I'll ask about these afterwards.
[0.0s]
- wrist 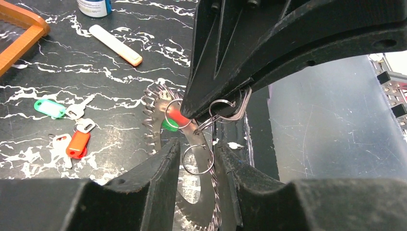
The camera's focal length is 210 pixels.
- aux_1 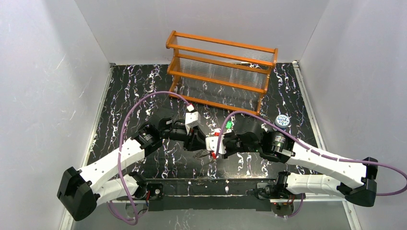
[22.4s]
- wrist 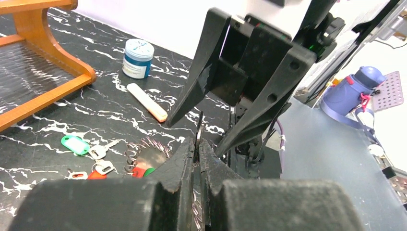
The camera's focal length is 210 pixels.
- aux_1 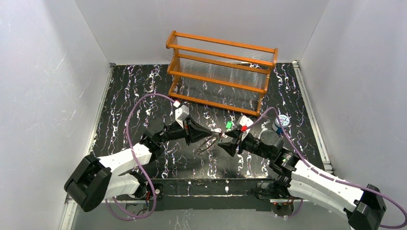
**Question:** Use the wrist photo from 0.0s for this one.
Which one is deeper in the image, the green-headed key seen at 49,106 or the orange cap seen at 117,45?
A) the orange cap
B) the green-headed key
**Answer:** A)

